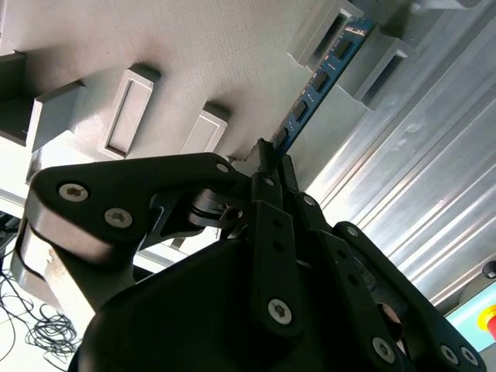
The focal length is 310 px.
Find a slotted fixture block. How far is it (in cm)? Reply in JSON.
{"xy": [135, 89], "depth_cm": 17.7}
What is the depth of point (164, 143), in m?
0.20
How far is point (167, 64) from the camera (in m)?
0.18
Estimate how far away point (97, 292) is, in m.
0.07
